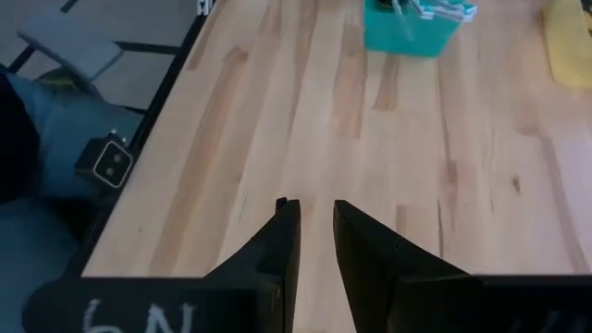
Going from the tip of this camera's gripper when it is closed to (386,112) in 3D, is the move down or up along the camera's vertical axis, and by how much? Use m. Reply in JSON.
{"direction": "up", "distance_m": 0.085}

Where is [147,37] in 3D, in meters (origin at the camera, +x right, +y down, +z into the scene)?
(-0.701, -0.605, 1.429)

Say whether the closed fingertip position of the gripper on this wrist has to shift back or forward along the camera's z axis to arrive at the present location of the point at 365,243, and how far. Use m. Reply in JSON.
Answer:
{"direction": "back", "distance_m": 0.034}

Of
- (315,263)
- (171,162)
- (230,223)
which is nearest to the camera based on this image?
(315,263)

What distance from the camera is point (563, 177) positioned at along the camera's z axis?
1.071ft

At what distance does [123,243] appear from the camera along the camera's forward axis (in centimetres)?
32.8

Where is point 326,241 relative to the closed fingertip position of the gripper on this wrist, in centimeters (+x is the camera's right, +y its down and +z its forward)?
(2.2, 6.2, 20.4)

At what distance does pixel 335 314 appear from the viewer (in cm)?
28.0

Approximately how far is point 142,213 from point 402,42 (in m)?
0.398

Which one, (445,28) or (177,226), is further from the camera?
(445,28)

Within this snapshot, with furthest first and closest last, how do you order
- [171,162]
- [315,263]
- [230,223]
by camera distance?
[171,162] → [230,223] → [315,263]

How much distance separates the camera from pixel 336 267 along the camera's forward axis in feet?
0.984

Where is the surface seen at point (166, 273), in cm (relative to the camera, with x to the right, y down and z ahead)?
(-13.1, 11.3, 30.9)

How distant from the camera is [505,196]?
1.054ft

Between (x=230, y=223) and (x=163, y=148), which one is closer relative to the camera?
(x=230, y=223)

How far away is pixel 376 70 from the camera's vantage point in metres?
0.422

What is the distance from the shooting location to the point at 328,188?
1.121 ft

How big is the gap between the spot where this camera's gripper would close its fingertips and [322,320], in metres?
0.212

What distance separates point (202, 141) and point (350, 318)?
0.264 meters

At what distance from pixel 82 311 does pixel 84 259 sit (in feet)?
1.184

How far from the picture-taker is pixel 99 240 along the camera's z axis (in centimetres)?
33.2

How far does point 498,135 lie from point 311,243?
0.849 feet

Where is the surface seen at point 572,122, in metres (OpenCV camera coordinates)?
(0.334, -0.050, 0.358)

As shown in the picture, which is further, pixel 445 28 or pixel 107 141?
pixel 445 28

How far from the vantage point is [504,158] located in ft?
1.122

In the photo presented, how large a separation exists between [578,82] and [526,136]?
11.9 centimetres

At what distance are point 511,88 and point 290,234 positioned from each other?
0.439m
